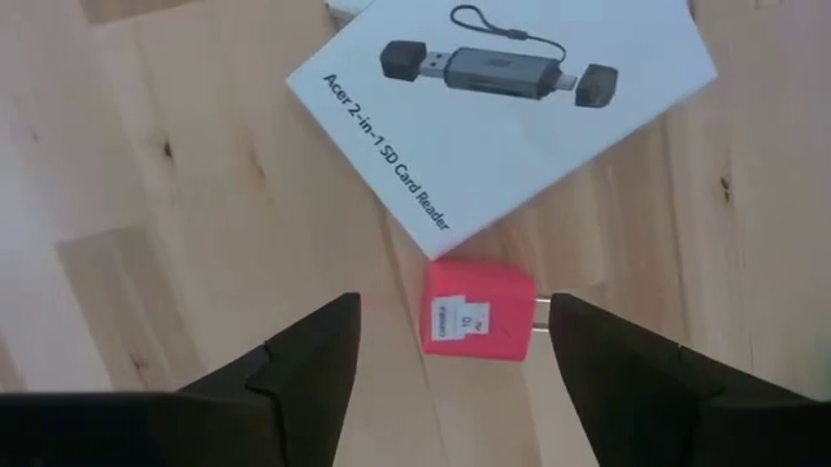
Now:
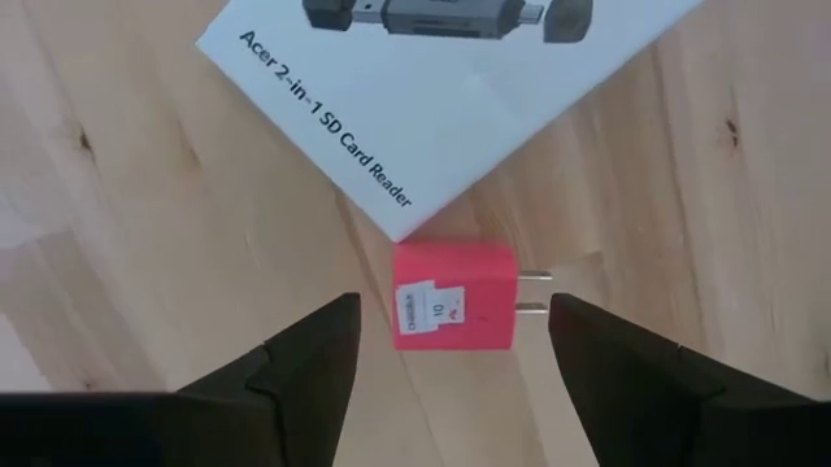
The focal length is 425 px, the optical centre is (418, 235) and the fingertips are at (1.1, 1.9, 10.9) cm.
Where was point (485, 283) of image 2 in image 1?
[508, 301]
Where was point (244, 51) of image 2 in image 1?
[325, 89]
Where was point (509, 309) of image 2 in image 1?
[527, 325]
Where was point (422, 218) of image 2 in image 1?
[456, 241]
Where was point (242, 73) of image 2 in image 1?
[319, 107]
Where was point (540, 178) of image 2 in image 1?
[559, 216]
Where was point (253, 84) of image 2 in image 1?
[328, 117]
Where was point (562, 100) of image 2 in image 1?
[584, 154]
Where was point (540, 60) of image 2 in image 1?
[569, 120]
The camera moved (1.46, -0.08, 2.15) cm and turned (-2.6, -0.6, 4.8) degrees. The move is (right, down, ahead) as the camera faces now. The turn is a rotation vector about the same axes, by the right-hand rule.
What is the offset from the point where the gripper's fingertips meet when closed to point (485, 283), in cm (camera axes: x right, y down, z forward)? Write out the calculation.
In image 1: (508, 301)
Lens distortion: small
Without the rotation = (508, 301) rotated by (2.6, 0.6, -4.8) degrees = (517, 274)
Disparity in x = 517 − 485 = 32 px
Pixels from centre = 517 − 418 = 99 px
Depth = (focal length × move right − pixels from centre × move ahead) / disparity = (425 × 1.46 − 99 × 2.15) / 32 = (620.5 − 212.85) / 32 = 407.65 / 32 = 12.7 cm
Right of the camera = (x − centre x) × depth / focal length = (485 − 418) × 12.7 / 425 = 2.0 cm
Down from the camera = (y − centre y) × depth / focal length = (283 − 235) × 12.7 / 425 = 1.4 cm
Offset = (right, down, depth) − fingertips = (2.0, 1.4, 12.7) − (1.1, 1.9, 10.9) = (0.9, -0.5, 1.8) cm
If I closed now, would that point be between the fingertips? no
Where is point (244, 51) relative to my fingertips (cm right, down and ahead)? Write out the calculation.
In image 1: (325, 89)
Lens distortion: small
Without the rotation = (325, 89) rotated by (2.6, 0.6, -4.8) degrees = (315, 76)
Disparity in x = 315 − 244 = 71 px
Pixels from centre = 315 − 418 = -103 px
Depth = (focal length × move right − pixels from centre × move ahead) / disparity = (425 × 1.46 − (-103) × 2.15) / 71 = (620.5 − (-221.45)) / 71 = 841.95 / 71 = 11.9 cm
Right of the camera = (x − centre x) × depth / focal length = (244 − 418) × 11.9 / 425 = -4.9 cm
Down from the camera = (y − centre y) × depth / focal length = (51 − 235) × 11.9 / 425 = -5.2 cm
Offset = (right, down, depth) − fingertips = (-4.9, -5.2, 11.9) − (1.1, 1.9, 10.9) = (-6.0, -7.1, 1.0) cm
If I closed now, would that point be between the fingertips? no
